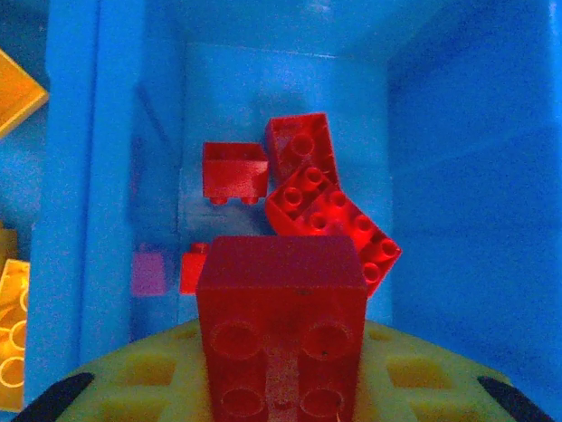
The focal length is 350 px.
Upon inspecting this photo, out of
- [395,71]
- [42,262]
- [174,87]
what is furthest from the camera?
[395,71]

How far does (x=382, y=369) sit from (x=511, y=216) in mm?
98

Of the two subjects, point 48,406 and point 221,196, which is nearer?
point 48,406

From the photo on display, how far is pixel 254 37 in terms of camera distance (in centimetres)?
19.8

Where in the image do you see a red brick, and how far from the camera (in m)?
[282, 327], 0.064 m

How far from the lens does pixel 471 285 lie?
15.0cm

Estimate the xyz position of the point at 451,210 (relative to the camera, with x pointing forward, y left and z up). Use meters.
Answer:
(0.165, -0.080, 0.000)

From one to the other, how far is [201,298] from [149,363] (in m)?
0.02

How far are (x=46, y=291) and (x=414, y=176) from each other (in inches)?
6.94

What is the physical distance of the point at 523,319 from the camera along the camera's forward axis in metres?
0.13

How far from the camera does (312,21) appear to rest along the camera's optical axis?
0.599 ft

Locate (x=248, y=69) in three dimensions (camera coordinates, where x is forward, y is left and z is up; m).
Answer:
(0.208, 0.019, 0.084)

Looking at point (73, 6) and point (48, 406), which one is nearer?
point (48, 406)

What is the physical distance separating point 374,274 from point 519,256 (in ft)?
0.19

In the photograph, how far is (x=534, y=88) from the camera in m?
0.12

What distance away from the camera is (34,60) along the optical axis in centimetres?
18.3

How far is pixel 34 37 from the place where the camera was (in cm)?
18.3

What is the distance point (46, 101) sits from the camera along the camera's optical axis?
0.602ft
